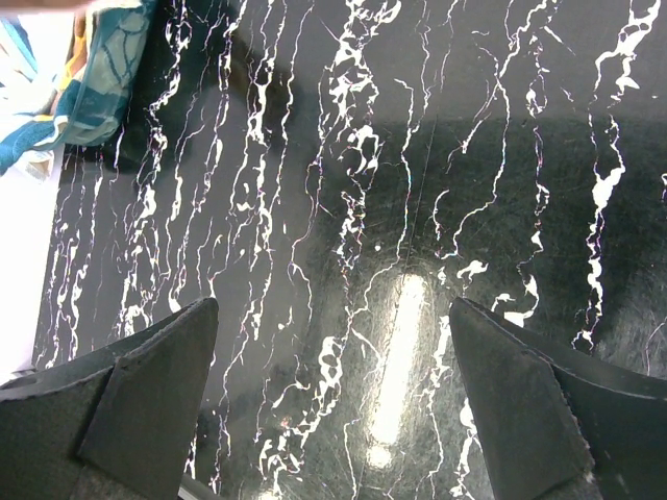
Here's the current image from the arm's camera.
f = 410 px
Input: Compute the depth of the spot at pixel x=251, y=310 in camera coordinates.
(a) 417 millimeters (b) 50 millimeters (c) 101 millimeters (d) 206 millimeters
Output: a
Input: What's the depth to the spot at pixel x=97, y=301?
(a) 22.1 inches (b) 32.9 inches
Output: a
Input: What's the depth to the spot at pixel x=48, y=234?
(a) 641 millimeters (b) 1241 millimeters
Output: a
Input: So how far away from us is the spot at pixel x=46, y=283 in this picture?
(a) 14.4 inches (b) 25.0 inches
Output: b
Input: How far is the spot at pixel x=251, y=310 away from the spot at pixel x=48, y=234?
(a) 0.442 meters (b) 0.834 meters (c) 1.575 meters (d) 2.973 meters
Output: a
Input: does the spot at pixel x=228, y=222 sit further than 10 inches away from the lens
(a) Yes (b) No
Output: a
